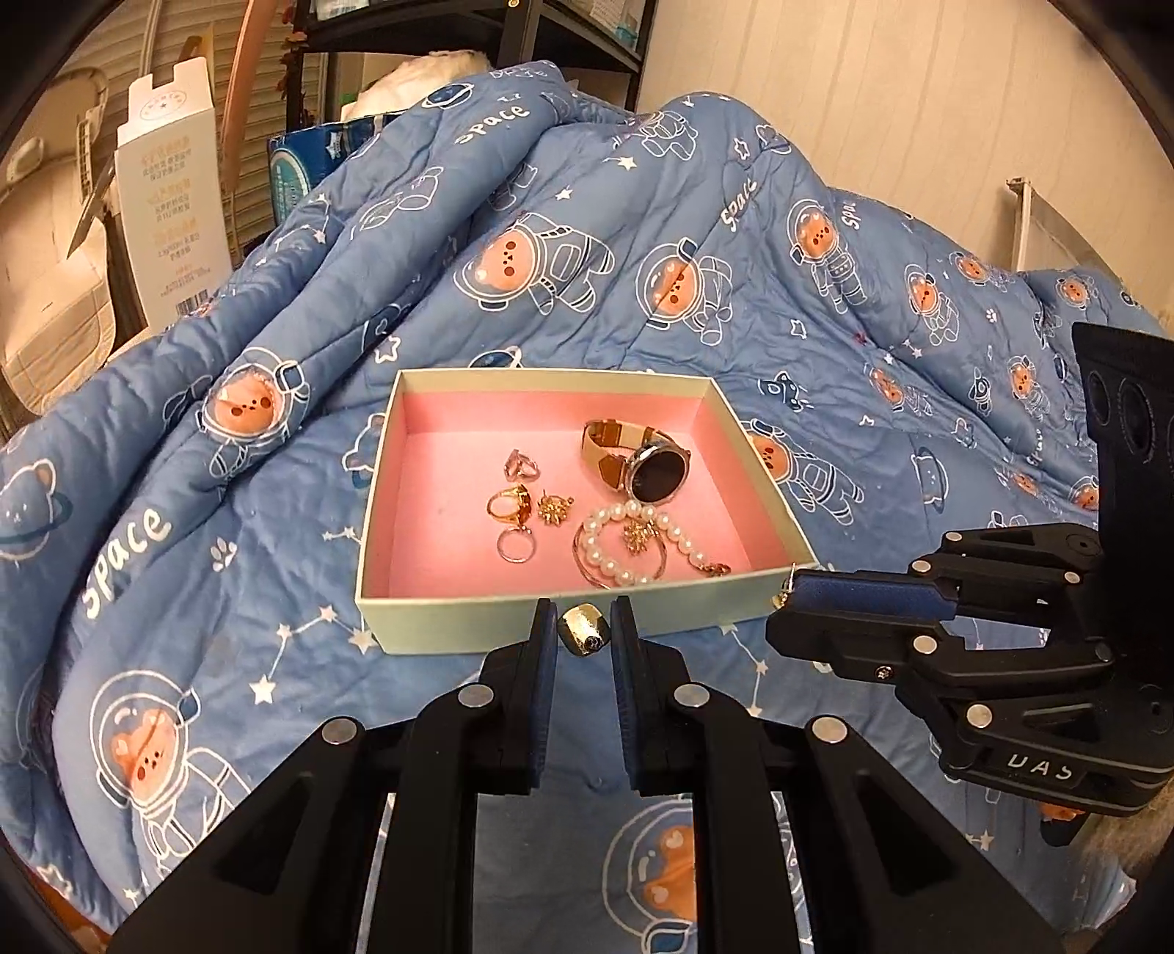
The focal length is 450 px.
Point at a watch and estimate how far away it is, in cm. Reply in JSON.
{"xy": [654, 468], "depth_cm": 24.3}
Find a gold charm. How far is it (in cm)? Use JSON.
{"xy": [552, 508], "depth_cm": 24.2}
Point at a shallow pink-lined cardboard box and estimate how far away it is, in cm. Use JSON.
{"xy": [467, 442], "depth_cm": 27.1}
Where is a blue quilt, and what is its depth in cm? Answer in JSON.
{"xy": [527, 166], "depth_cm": 31.5}
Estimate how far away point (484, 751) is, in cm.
6.7
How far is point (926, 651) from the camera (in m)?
0.083
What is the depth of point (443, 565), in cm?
21.2
